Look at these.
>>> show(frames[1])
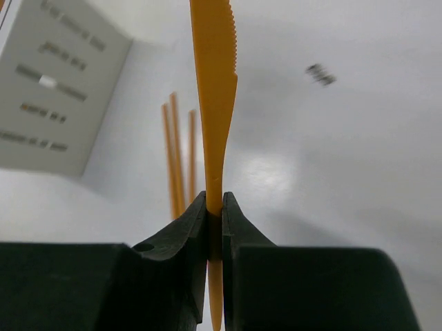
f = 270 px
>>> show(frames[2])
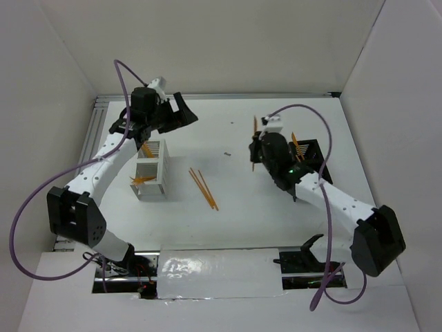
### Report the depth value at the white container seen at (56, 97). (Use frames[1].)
Its depth is about 0.294m.

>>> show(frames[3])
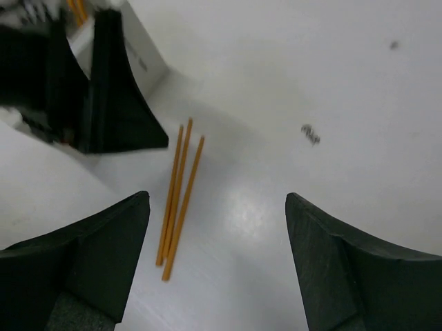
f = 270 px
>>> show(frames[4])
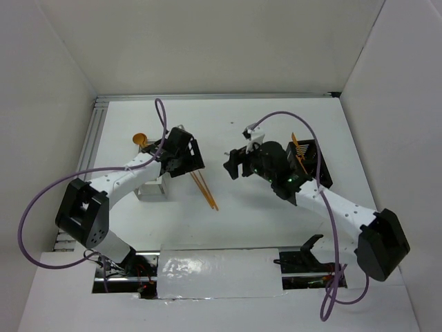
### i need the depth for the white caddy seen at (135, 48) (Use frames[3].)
Approximately 0.347m.

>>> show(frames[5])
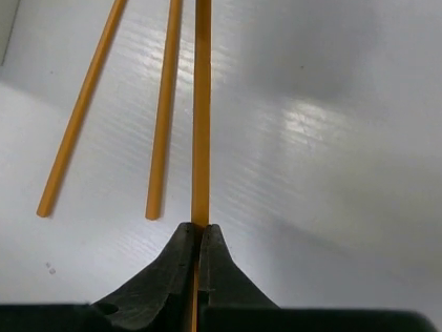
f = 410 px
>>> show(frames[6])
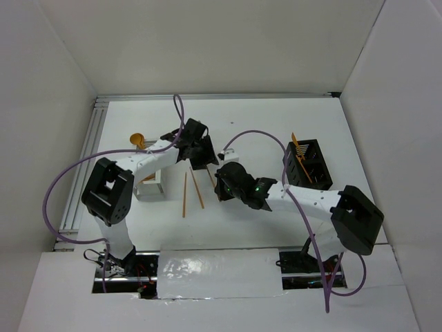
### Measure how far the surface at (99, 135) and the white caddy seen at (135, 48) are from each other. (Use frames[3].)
approx 0.207m

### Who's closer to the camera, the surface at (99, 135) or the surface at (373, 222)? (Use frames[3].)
The surface at (99, 135), by the look of it.

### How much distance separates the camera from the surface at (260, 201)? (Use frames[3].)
Somewhere near 0.324m.

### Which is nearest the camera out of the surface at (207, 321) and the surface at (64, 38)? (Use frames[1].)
The surface at (207, 321) sits closer.

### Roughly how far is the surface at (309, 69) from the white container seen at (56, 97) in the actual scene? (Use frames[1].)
Best guess: 0.273m.

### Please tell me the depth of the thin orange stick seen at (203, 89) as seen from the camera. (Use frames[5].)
0.142m, roughly.

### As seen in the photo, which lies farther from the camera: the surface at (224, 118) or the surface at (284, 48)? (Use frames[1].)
That's the surface at (284, 48).

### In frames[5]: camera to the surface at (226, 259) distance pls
0.106m.

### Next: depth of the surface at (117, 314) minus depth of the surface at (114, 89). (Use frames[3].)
Around -0.094m, I think.

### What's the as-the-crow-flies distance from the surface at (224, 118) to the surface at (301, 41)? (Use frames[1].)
Just about 0.234m.

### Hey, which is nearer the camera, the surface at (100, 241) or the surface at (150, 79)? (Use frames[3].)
The surface at (100, 241) is nearer.

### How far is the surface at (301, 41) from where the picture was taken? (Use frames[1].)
Depth: 0.281m.

